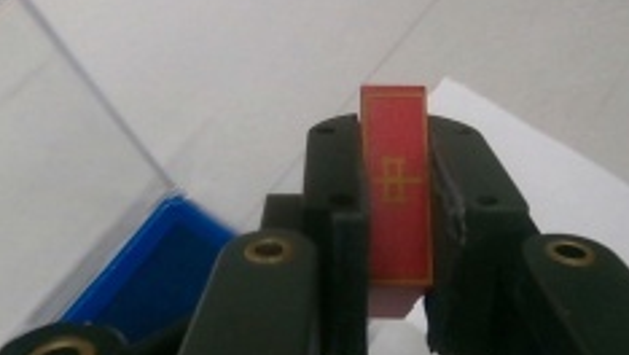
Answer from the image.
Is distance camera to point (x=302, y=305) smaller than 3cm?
no
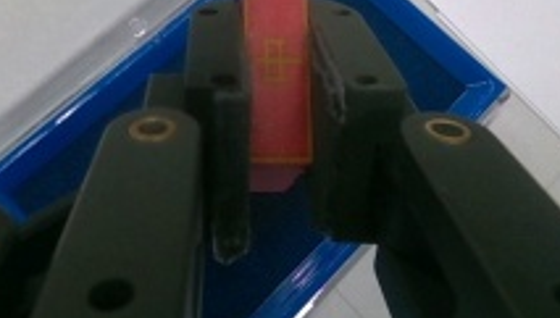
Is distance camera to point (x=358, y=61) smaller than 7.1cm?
no
